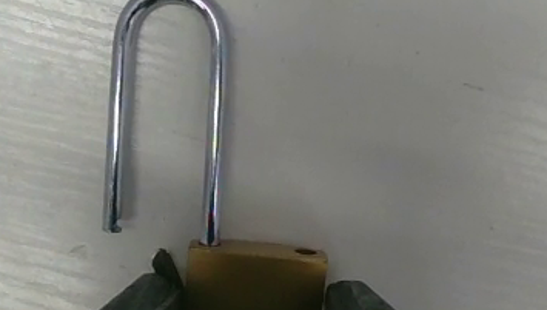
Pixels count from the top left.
Estimate the distance between the camera and the surface at (352,82). Report lengths in cm. 14.9 cm.
From this vantage point, how far off is the surface at (191,165) (cm)? 14.9 cm.
How far does the camera sit from the surface at (188,16) (cm)? 14.4 cm.
camera to the surface at (469,249) distance pls
Report lengths in cm. 15.8 cm.
What depth would a depth sensor at the camera report for the surface at (11,37) (cm)? 14.1 cm.
Please report the distance between the lens and the surface at (20,93). Report lengths in cm. 14.3 cm.
What's the range from the camera to the surface at (148,165) (cm)? 14.8 cm.
